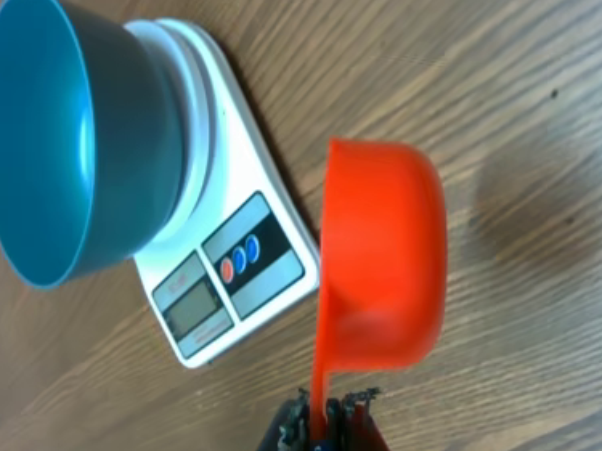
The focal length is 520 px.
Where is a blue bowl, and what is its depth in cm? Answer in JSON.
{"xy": [61, 142], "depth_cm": 36.7}
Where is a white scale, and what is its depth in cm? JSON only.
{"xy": [230, 262], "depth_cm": 31.7}
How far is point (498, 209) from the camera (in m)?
0.227
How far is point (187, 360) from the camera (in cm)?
36.1
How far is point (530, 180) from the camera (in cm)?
21.7
